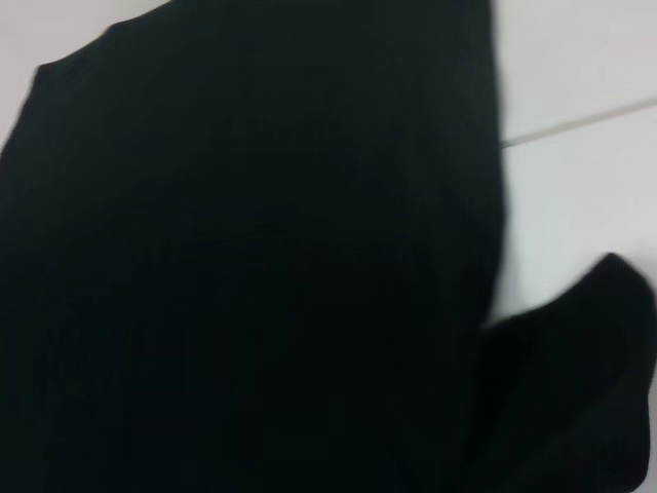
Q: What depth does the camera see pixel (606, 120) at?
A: Estimated at 312mm.
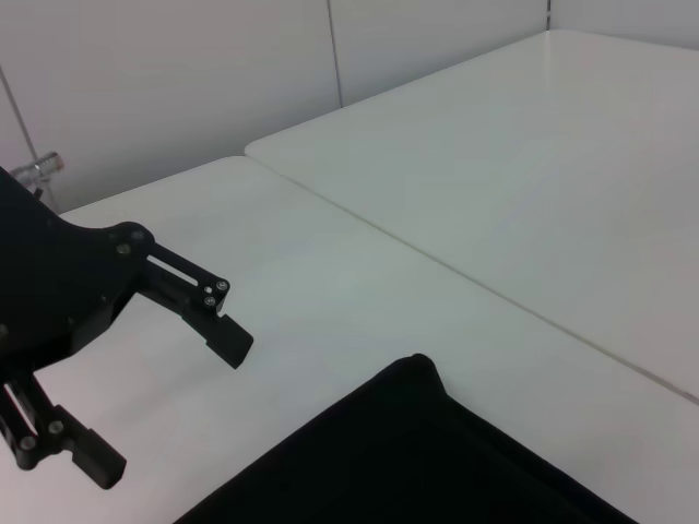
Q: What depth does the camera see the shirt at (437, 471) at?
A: Estimated at 364mm.
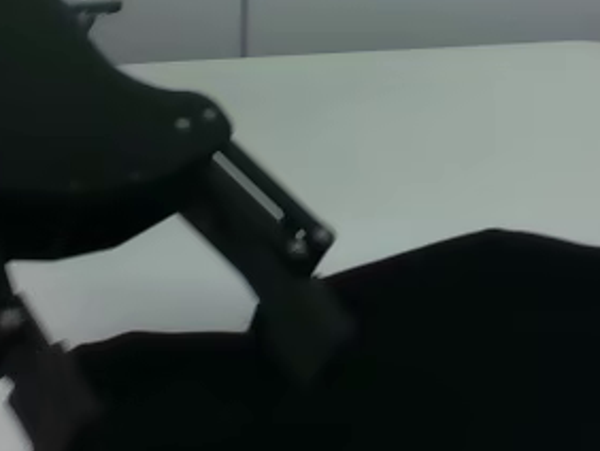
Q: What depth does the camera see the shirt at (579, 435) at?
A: Estimated at 442mm.
